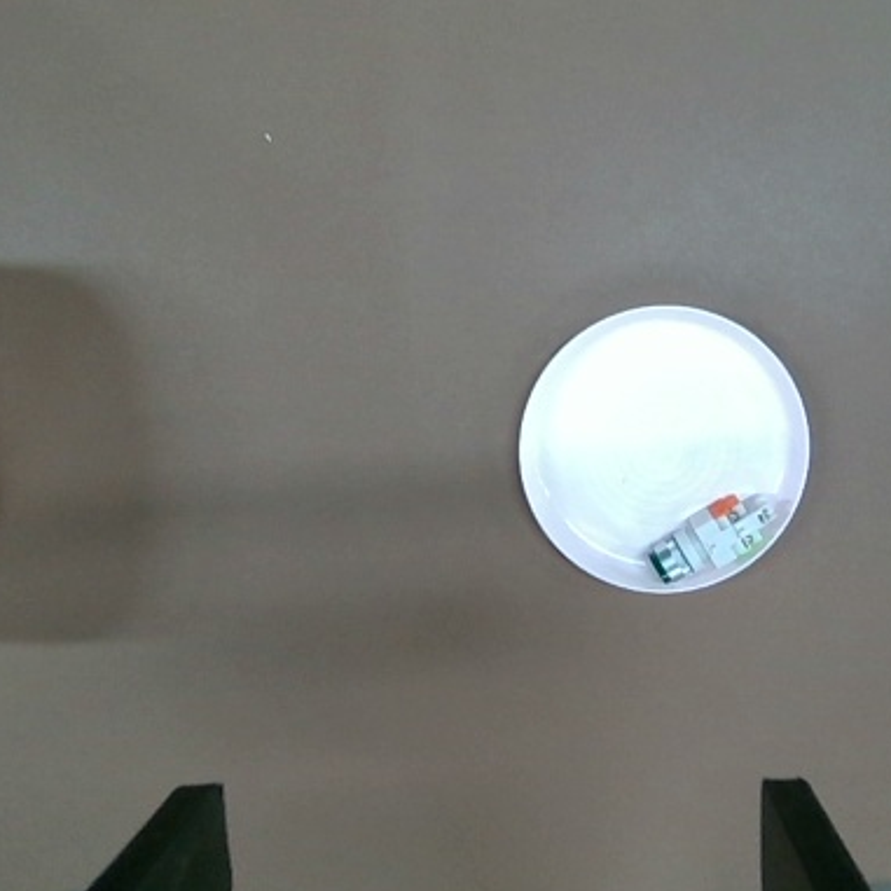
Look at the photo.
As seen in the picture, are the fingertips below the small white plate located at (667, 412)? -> yes
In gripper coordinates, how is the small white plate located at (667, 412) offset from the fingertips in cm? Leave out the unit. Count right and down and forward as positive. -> (8.8, -4.6, 43.2)
